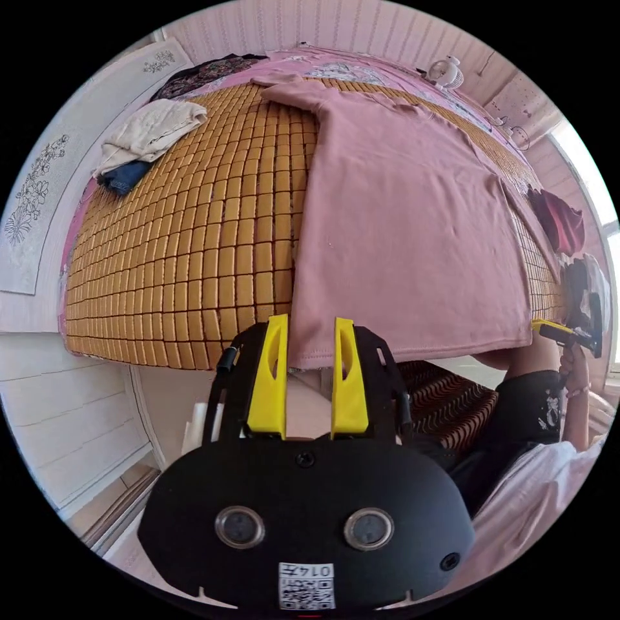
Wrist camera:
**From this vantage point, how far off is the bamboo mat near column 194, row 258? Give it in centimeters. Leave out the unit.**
20.5

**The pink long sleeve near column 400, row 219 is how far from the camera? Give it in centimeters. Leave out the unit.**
21.6

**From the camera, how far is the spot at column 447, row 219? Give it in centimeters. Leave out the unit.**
21.9

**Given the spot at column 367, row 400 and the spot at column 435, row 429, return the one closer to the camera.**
spot at column 367, row 400

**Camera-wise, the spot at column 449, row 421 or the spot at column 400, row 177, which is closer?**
spot at column 400, row 177

